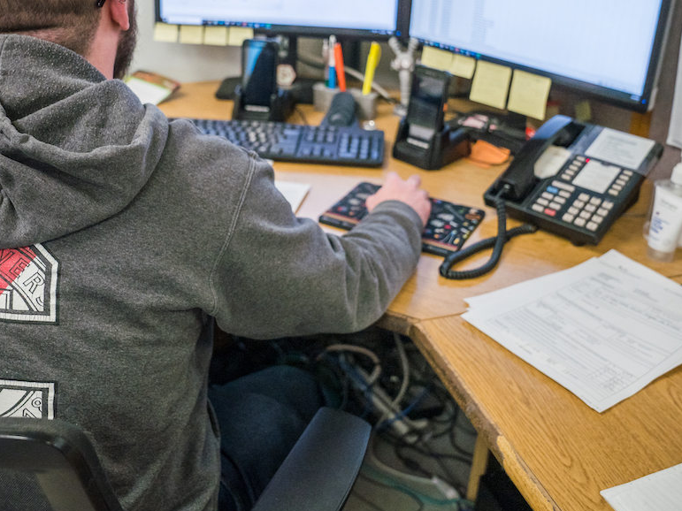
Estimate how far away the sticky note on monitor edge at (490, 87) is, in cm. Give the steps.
Opposite edges: (495, 63), (486, 105)
Actual size across the line of sight: about 8.8 cm
Apparent size = sqrt((495 - 486)^2 + (105 - 63)^2) = 43 px
Focal length: about 730 px
Distance = focal length * actual size / apparent size = 730 * 8.8 / 43 = 149.4 cm
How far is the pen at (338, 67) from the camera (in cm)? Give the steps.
Opposite edges: (336, 42), (342, 92)
Actual size across the line of sight: about 12.1 cm
Apparent size = sqrt((342 - 336)^2 + (92 - 42)^2) = 50 px
Distance = focal length * actual size / apparent size = 730 * 12.1 / 50 = 176.7 cm
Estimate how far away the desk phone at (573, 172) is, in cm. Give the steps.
Opposite edges: (484, 200), (662, 146)
Actual size across the line of sight: about 32.0 cm
Apparent size = sqrt((662 - 484)^2 + (200 - 146)^2) = 186 px
Distance = focal length * actual size / apparent size = 730 * 32.0 / 186 = 125.6 cm
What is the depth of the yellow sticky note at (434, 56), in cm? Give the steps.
Opposite edges: (421, 54), (451, 62)
Actual size across the line of sight: about 6.9 cm
Apparent size = sqrt((451 - 421)^2 + (62 - 54)^2) = 31 px
Distance = focal length * actual size / apparent size = 730 * 6.9 / 31 = 162.5 cm
